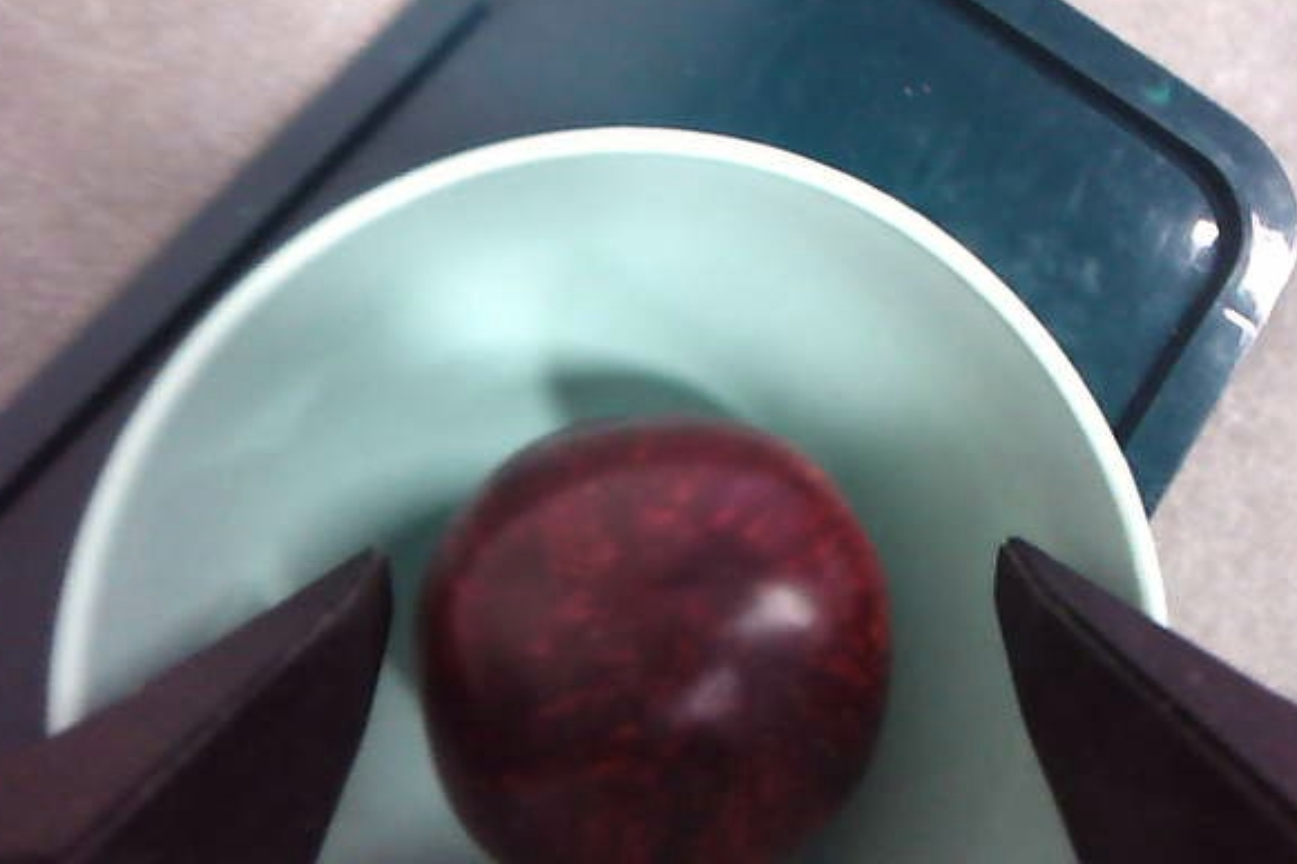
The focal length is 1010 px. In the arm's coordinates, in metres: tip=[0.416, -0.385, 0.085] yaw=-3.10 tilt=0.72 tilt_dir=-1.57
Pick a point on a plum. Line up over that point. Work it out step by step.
Plum: at (661, 650)
Where the gripper would land: (705, 573)
Gap right in the image ≈ -0.004 m
Gap up in the image ≈ -0.010 m
Image right, in the arm's axes = (cos(yaw), sin(yaw)) = (cos(-3.10), sin(-3.10)) = (-0.999, -0.042)
Image up, in the arm's axes = (-sin(yaw), cos(yaw)) = (0.042, -0.999)
Move = gap right × image right + gap up × image up = -0.004 × (-0.999, -0.042) + (-0.010) × (0.042, -0.999) = (0.004, 0.010) m
Goal = tip + move = (0.416, -0.385) + (0.004, 0.010) = (0.420, -0.375) m
Length of the move = √(0.004² + 0.010²) = 0.011 m
Lined up already (within 0.02 m)? 0.011 < 0.02, so yes
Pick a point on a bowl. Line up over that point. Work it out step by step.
Bowl: at (304, 398)
Where the gripper would land: (705, 573)
Gap right in the image ≈ -0.051 m
Gap up in the image ≈ 0.022 m
Image right, in the arm's axes = (cos(yaw), sin(yaw)) = (cos(-3.10), sin(-3.10)) = (-0.999, -0.042)
Image up, in the arm's axes = (-sin(yaw), cos(yaw)) = (0.042, -0.999)
Move = gap right × image right + gap up × image up = -0.051 × (-0.999, -0.042) + 0.022 × (0.042, -0.999) = (0.052, -0.020) m
Goal = tip + move = (0.416, -0.385) + (0.052, -0.020) = (0.468, -0.405) m
Length of the move = √(0.052² + (-0.020)²) = 0.056 m
Lined up already (within 0.02 m)? 0.056 ≥ 0.02, so no
